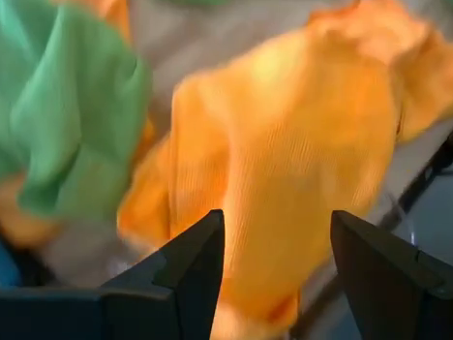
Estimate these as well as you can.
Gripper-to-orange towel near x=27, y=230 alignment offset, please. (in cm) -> 21.5 cm left, then 9.4 cm down.
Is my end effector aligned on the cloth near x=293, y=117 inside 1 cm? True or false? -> False.
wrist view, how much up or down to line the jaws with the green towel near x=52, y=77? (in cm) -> 3.8 cm up.
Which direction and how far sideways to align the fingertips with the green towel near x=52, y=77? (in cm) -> 17.2 cm left.
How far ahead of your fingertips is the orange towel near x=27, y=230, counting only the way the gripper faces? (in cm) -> 15.1 cm.
